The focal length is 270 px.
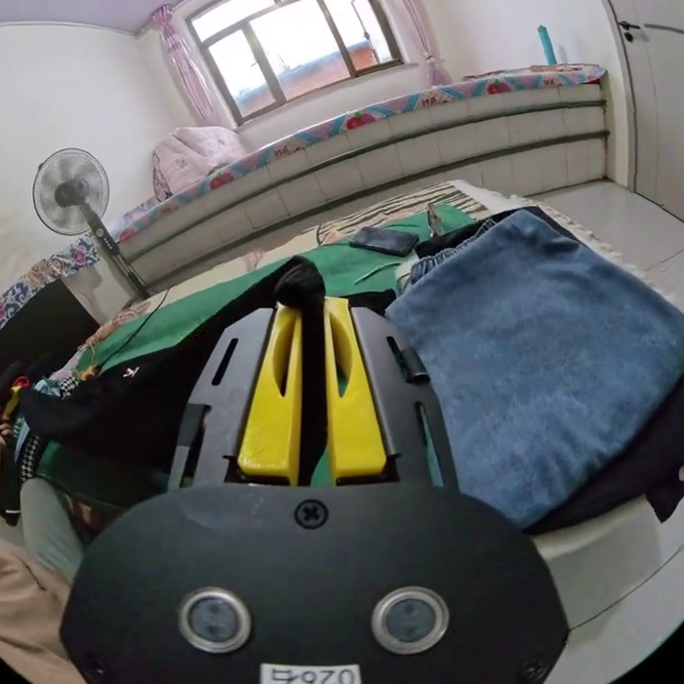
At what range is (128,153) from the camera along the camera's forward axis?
1.71 m

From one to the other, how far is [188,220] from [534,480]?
6.183 feet

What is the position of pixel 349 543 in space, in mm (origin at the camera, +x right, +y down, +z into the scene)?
(2, 39, 45)

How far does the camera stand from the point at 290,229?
1529 millimetres

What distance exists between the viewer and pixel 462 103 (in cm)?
105.0

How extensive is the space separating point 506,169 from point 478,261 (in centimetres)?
153.0

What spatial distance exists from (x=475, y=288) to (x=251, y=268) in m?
0.81

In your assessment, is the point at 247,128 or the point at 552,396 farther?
the point at 247,128

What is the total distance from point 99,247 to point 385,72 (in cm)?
360.6

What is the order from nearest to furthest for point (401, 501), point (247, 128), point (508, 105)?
point (401, 501) → point (508, 105) → point (247, 128)

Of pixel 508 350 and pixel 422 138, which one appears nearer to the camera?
pixel 508 350

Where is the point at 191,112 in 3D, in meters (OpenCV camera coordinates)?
(-1.818, -2.764, 2.272)

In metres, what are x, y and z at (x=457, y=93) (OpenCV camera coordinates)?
(0.657, -1.285, 1.009)

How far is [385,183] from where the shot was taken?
1.38 meters

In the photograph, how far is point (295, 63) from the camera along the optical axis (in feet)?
7.29

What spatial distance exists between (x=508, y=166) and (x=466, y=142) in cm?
33.3

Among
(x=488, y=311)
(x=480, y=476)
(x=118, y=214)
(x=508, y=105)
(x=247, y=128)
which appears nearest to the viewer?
(x=480, y=476)

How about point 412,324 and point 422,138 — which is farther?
point 422,138

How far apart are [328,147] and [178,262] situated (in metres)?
1.25

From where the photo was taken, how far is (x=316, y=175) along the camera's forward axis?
52.12 inches

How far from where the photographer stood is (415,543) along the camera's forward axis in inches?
1.79

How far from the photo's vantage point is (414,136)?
118.6 centimetres

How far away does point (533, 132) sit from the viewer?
3.709 feet
